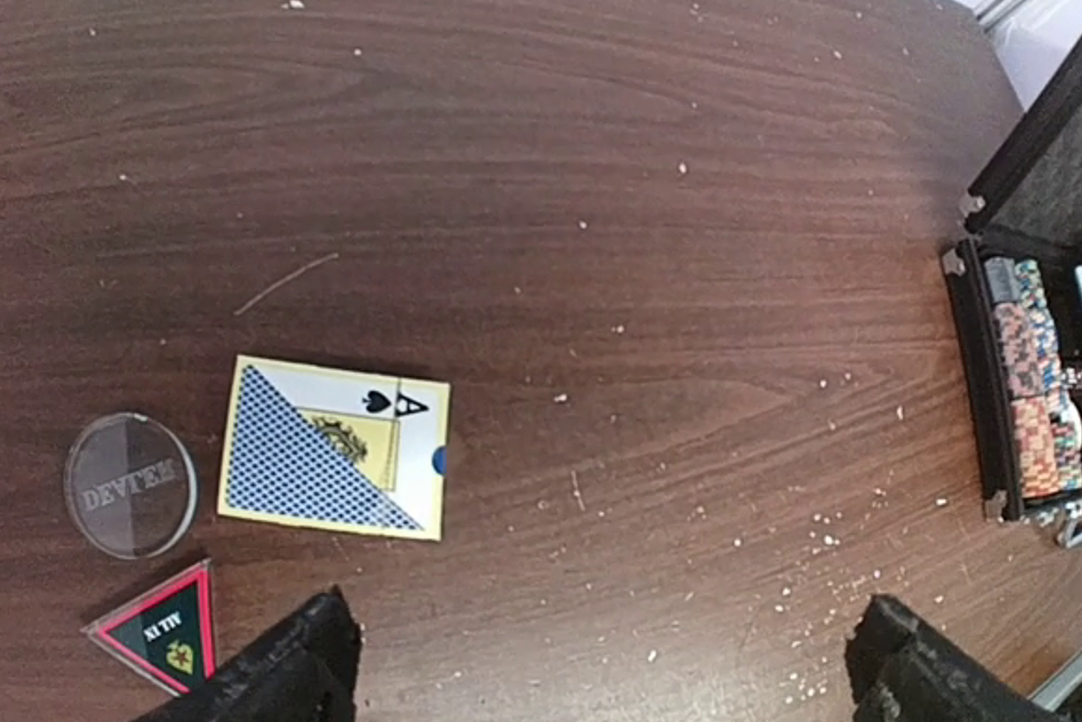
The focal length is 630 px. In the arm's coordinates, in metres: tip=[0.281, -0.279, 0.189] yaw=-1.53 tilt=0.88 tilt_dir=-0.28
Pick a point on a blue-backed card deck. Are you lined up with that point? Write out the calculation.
Blue-backed card deck: at (329, 447)
Where the gripper would land, going straight down: (452, 584)
Gap right in the image ~ -0.056 m
Gap up in the image ~ 0.051 m
Image right, in the arm's axes = (cos(yaw), sin(yaw)) = (cos(-1.53), sin(-1.53)) = (0.041, -0.999)
Image up, in the arm's axes = (-sin(yaw), cos(yaw)) = (0.999, 0.041)
Move = gap right * image right + gap up * image up = -0.056 * (0.041, -0.999) + 0.051 * (0.999, 0.041) = (0.049, 0.058) m
Target = tip + move = (0.281, -0.279) + (0.049, 0.058) = (0.330, -0.221) m
Distance to move = sqrt(0.049**2 + 0.058**2) = 0.076 m
Lined up (within 0.02 m)? 0.076 >= 0.02, so no
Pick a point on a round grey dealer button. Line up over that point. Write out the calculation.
Round grey dealer button: at (129, 472)
Where the gripper would land, going straight down: (452, 584)
Gap right in the image ~ -0.145 m
Gap up in the image ~ 0.030 m
Image right, in the arm's axes = (cos(yaw), sin(yaw)) = (cos(-1.53), sin(-1.53)) = (0.041, -0.999)
Image up, in the arm's axes = (-sin(yaw), cos(yaw)) = (0.999, 0.041)
Move = gap right * image right + gap up * image up = -0.145 * (0.041, -0.999) + 0.030 * (0.999, 0.041) = (0.024, 0.146) m
Target = tip + move = (0.281, -0.279) + (0.024, 0.146) = (0.305, -0.133) m
Distance to move = sqrt(0.024**2 + 0.146**2) = 0.148 m
Lined up to begin with (within 0.02 m)? 0.148 >= 0.02, so no
